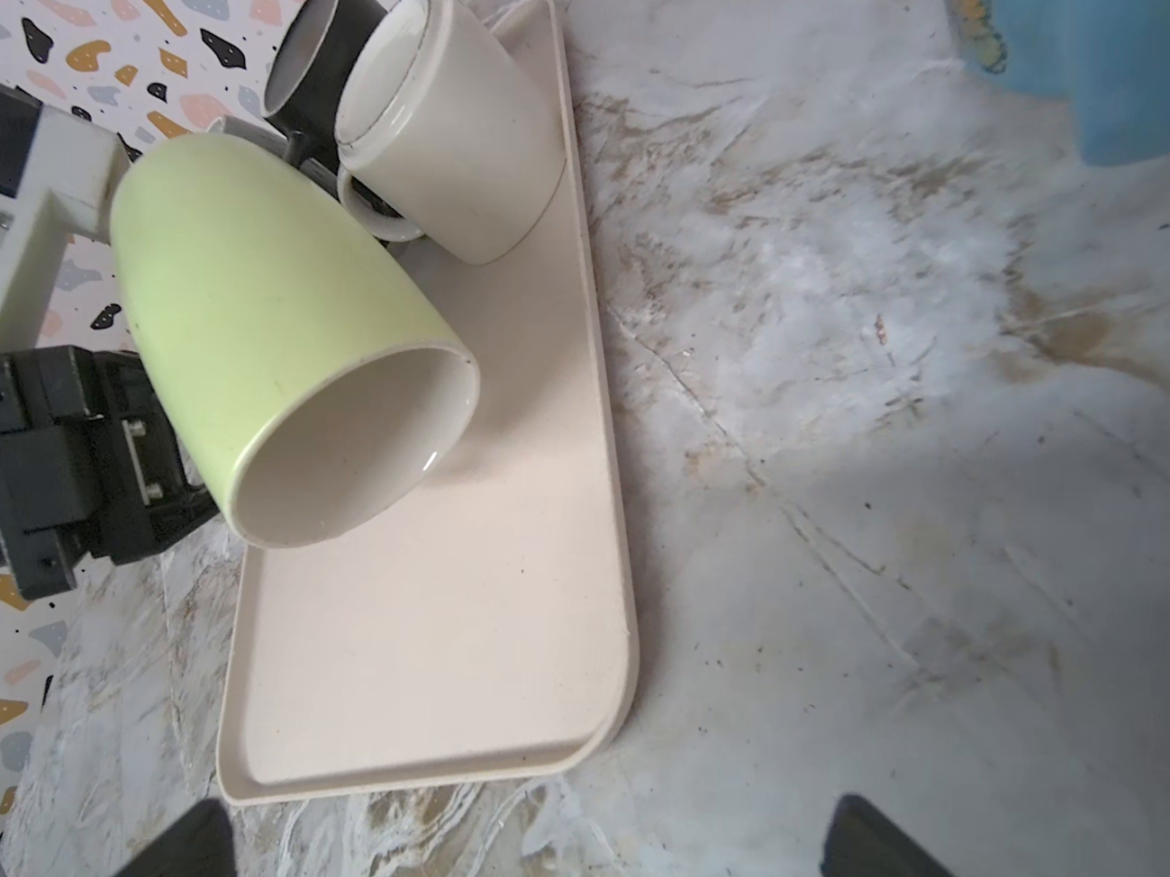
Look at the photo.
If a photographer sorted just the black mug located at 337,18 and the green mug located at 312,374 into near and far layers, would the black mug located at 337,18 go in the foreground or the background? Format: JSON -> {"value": "the background"}
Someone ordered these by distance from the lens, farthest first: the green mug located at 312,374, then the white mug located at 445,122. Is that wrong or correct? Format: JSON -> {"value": "wrong"}
